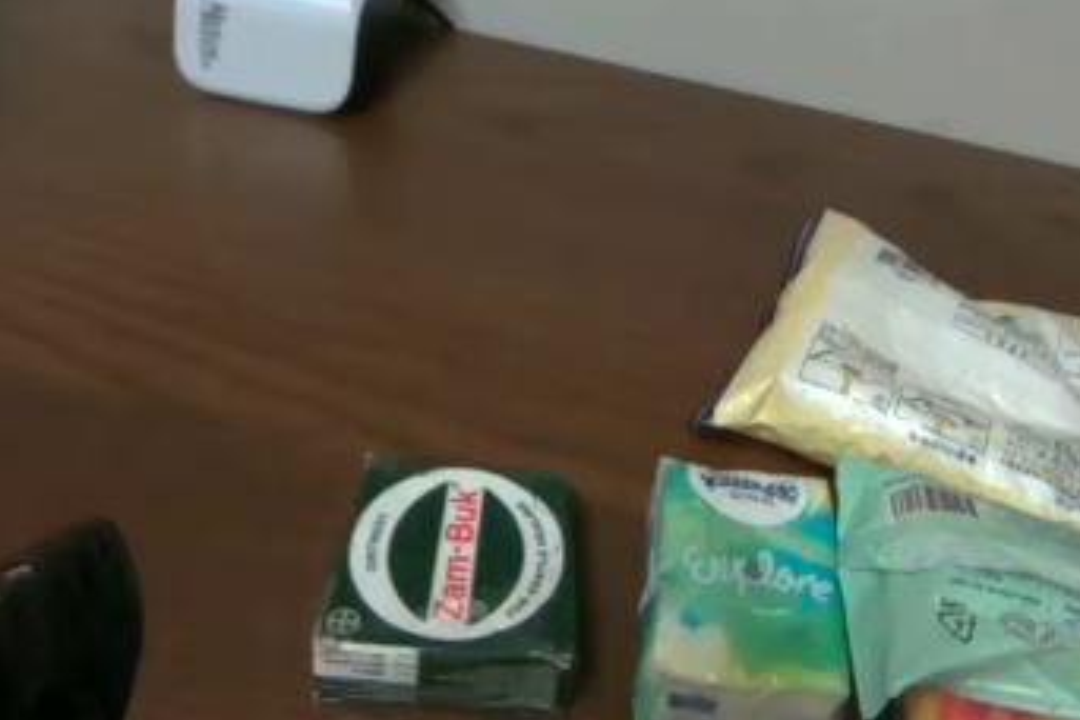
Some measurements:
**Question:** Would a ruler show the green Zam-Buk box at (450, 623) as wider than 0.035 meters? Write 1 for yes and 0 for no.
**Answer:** 1

